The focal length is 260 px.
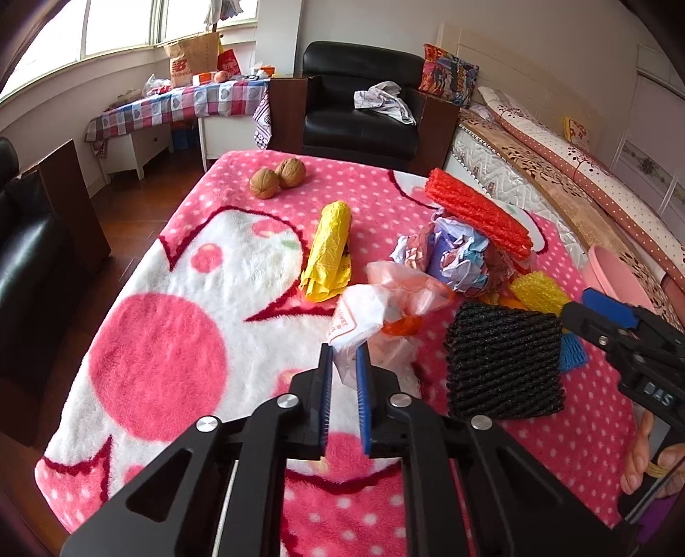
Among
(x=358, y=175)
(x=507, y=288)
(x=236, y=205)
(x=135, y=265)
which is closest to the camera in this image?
(x=507, y=288)

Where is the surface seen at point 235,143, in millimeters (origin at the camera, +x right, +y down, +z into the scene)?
(-571, -731, 1167)

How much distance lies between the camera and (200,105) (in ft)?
3.128

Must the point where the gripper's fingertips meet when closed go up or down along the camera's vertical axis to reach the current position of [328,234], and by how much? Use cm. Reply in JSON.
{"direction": "up", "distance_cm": 7.1}

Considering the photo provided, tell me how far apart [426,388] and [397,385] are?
0.070 m

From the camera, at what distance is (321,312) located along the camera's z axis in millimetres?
179

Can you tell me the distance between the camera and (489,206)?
0.162 metres

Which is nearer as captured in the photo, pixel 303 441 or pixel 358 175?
pixel 303 441

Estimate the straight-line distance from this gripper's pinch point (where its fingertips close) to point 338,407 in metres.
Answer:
0.036

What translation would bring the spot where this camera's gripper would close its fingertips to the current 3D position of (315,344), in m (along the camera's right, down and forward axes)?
(-0.018, 0.004, 0.032)

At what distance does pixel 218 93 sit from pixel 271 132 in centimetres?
36.3

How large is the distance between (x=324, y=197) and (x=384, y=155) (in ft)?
3.462

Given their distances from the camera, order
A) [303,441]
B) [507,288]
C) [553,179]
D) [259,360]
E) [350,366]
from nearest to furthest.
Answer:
[303,441]
[350,366]
[259,360]
[507,288]
[553,179]

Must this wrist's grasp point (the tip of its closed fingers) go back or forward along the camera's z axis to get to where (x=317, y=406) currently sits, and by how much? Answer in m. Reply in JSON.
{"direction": "back", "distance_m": 0.051}

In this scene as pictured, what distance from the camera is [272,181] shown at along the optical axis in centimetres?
25.4

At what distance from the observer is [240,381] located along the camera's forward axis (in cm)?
13.7

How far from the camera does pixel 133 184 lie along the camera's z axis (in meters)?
1.175

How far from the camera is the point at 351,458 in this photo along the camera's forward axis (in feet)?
0.381

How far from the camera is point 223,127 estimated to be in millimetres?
1089

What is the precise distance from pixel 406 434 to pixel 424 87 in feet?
5.596

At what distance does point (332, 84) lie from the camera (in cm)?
123.5

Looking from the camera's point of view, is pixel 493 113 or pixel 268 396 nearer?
pixel 268 396

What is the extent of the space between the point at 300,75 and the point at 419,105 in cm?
68.3

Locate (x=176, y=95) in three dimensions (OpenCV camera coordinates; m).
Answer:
(-0.851, -0.953, 0.880)

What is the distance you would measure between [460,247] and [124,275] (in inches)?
42.85

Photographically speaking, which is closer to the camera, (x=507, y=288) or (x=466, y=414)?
(x=466, y=414)

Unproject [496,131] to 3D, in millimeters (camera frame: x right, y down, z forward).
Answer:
(710, -703, 926)
